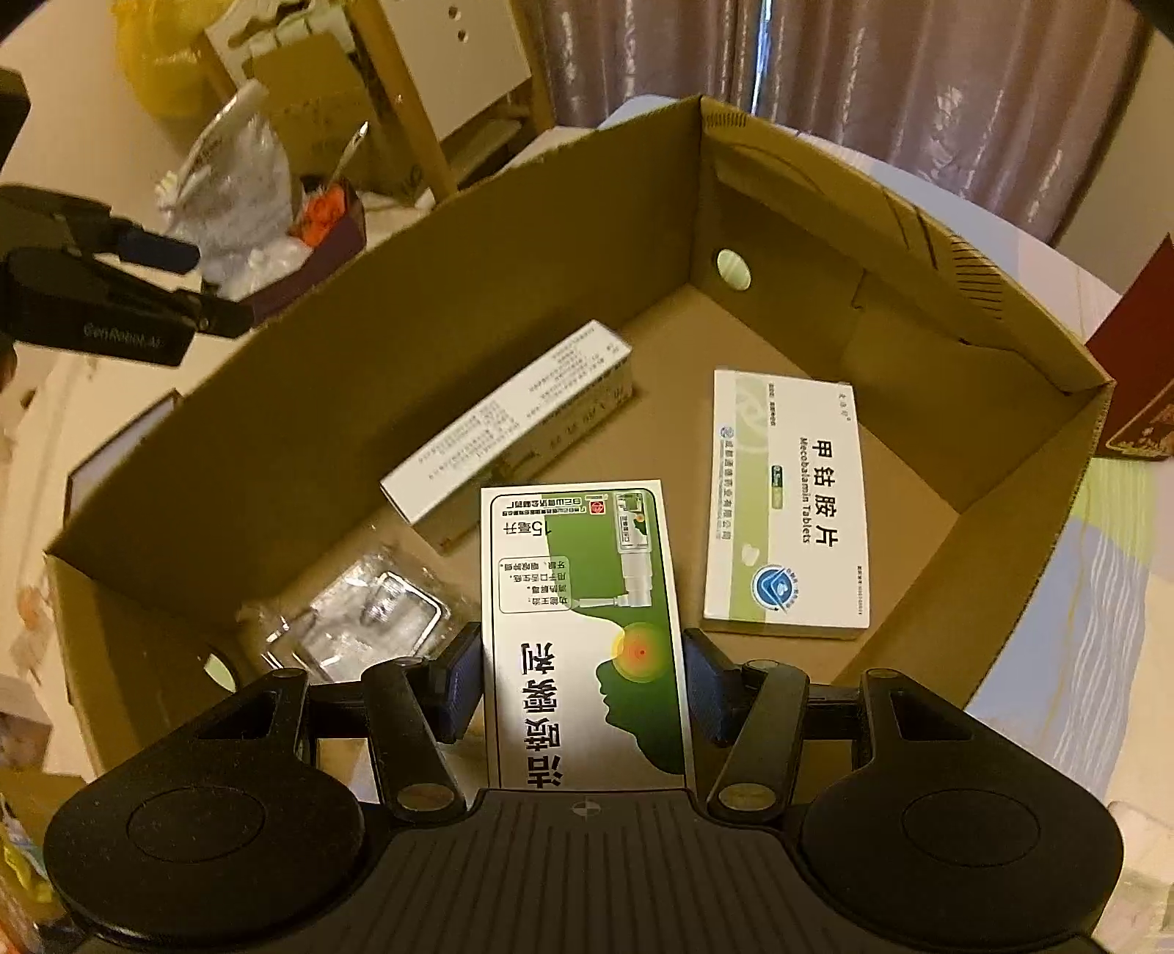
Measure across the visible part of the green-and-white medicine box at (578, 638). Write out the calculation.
Physical span ≈ 4.7 cm
Edges: (483, 642), (679, 634)
Span in the image = √((679 - 483)² + (642 - 634)²) = 196 px
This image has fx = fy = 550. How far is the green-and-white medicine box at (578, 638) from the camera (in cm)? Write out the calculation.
Depth = focal length · physical span / span in the image = 550 · 4.7 / 196 = 13.2 cm
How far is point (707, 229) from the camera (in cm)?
25.8
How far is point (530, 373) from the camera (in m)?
0.240
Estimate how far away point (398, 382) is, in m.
0.212
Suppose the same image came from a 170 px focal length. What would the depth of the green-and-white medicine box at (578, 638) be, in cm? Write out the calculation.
Depth = focal length · physical span / span in the image = 170 · 4.7 / 196 = 4.1 cm
